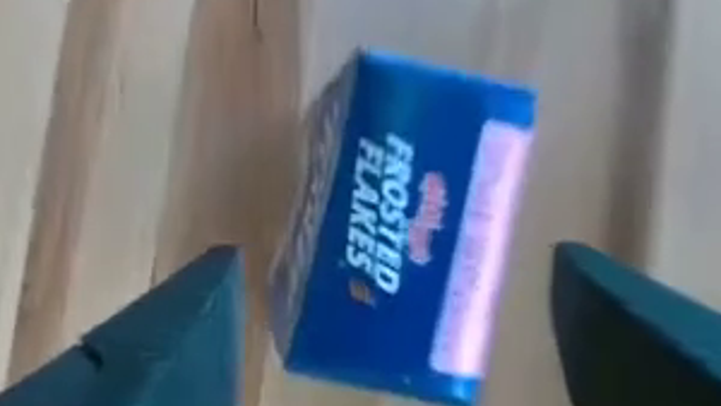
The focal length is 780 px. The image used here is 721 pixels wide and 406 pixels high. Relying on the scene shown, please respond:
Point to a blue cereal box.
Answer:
(407, 231)

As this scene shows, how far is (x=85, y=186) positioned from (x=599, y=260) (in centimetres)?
21.0

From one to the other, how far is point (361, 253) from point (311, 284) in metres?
0.012

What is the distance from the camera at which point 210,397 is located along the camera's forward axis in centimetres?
8.2

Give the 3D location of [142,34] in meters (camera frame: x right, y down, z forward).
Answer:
(-0.077, -0.060, 0.271)

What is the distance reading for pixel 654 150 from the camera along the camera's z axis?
259 millimetres

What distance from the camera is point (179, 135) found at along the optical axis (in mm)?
273

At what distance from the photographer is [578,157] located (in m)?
0.297

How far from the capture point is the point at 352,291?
0.164 meters

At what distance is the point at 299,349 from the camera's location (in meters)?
0.163

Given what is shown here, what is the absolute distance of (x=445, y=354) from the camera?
166 millimetres

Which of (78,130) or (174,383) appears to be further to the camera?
(78,130)

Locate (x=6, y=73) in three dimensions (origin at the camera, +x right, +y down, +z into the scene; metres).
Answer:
(-0.123, -0.045, 0.264)

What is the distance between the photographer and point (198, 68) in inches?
10.80

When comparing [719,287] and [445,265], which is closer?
[445,265]

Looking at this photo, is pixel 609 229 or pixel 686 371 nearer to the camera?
pixel 686 371

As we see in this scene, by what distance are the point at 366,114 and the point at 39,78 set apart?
155 mm

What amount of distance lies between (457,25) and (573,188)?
0.075m
